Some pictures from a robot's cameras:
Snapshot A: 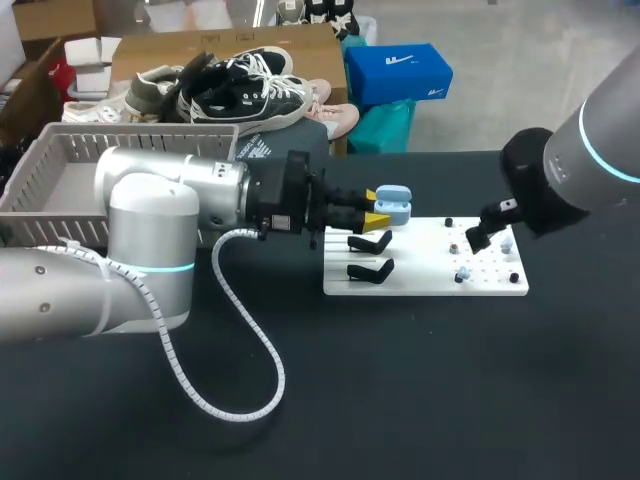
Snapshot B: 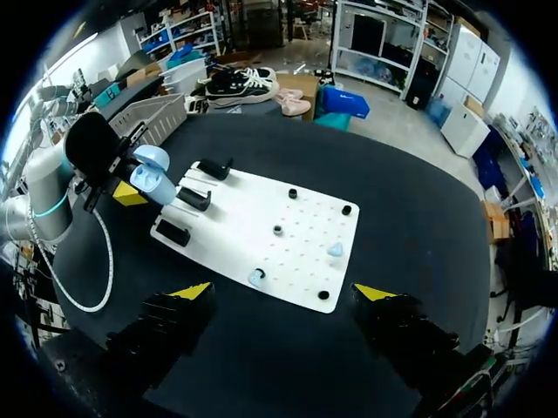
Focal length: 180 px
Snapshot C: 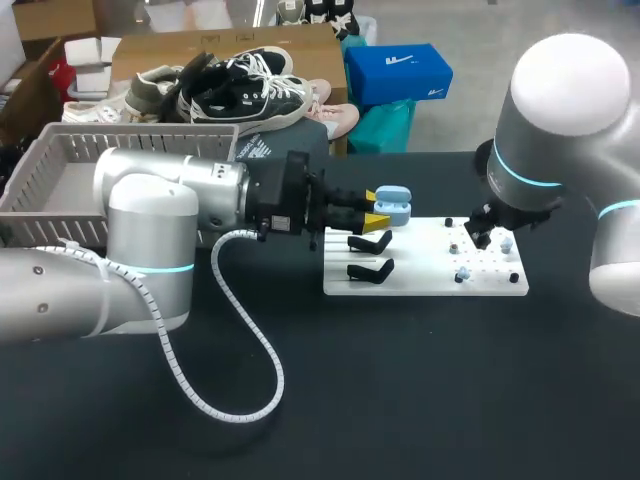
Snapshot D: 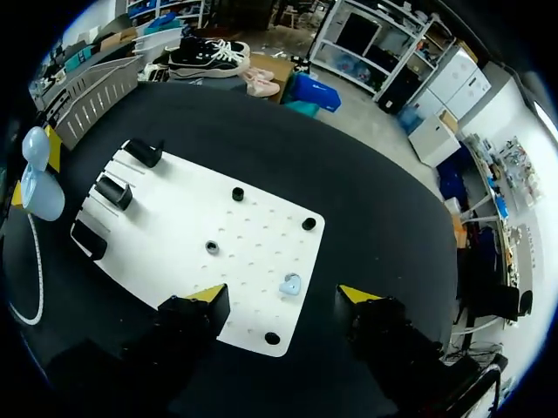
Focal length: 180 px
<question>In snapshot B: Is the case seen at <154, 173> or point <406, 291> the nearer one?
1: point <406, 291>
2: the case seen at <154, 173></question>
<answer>2</answer>
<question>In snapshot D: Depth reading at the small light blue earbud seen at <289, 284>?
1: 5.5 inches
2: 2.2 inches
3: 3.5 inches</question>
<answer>1</answer>
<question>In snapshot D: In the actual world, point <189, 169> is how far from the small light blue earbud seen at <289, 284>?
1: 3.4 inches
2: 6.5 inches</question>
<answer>2</answer>
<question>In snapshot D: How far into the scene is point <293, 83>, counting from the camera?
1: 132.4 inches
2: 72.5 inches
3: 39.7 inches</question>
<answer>3</answer>
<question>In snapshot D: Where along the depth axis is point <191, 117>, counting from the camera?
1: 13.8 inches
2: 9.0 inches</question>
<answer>2</answer>
